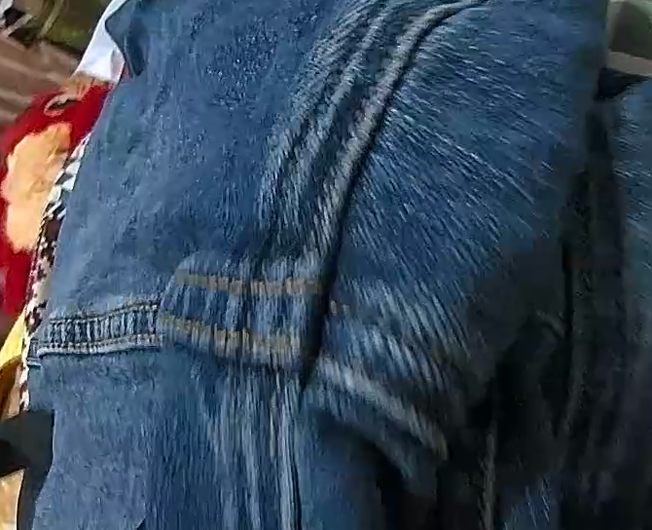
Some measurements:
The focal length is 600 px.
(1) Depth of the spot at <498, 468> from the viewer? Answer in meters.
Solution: Roughly 0.079 meters.
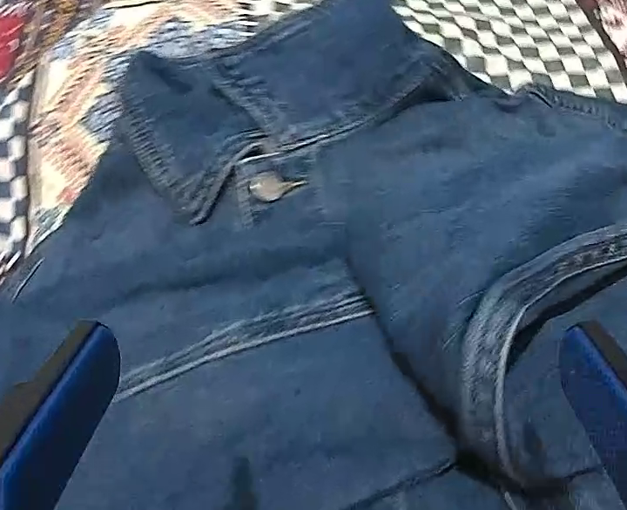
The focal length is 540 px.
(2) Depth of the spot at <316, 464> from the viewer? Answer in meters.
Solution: Roughly 0.211 meters.
